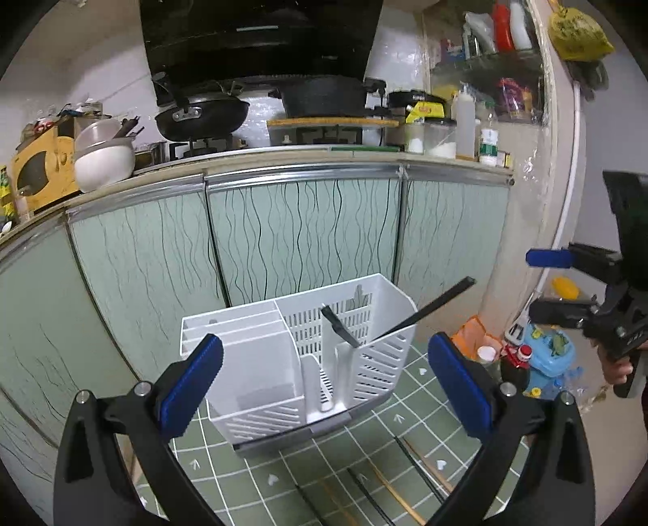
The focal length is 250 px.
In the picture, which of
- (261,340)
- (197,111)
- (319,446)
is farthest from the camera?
(197,111)

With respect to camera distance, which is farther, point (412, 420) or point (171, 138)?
point (171, 138)

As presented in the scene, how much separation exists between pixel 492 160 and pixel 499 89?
334 mm

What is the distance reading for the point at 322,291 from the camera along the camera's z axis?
0.28 meters

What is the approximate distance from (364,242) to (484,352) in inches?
21.44

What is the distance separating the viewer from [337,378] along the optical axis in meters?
0.24

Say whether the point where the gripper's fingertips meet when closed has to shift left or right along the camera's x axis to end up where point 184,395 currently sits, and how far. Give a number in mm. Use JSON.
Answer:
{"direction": "left", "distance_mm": 48}

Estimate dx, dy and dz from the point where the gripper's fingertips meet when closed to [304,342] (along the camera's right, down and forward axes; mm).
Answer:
(-24, 58, 176)

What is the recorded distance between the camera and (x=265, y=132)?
36.56 inches

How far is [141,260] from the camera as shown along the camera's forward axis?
496 millimetres

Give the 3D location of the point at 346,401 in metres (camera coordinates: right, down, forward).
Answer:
(0.027, 0.165, 0.277)

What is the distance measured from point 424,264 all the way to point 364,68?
32.83 inches

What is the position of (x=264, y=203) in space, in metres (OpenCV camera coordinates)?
(-0.129, -0.141, 0.515)

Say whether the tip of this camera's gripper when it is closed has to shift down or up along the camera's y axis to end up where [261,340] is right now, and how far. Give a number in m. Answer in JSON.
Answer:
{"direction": "down", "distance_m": 0.029}

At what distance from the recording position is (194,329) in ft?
0.69

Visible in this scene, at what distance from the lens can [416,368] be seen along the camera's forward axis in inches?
15.24

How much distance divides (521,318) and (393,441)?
68.9 cm

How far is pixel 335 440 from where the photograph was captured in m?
0.28

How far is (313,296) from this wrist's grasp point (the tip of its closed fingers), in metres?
0.15

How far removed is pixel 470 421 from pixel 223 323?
21.5 cm

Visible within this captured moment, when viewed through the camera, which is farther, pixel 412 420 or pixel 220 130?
pixel 220 130

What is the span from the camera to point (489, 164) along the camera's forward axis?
619 mm

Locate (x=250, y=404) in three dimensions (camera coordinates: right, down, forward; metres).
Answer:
(-0.079, 0.145, 0.230)

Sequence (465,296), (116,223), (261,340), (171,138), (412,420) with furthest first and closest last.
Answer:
1. (465,296)
2. (171,138)
3. (116,223)
4. (412,420)
5. (261,340)

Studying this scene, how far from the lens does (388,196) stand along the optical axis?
0.56 meters

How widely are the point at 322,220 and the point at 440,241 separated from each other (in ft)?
1.11

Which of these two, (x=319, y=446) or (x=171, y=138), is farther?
(x=171, y=138)
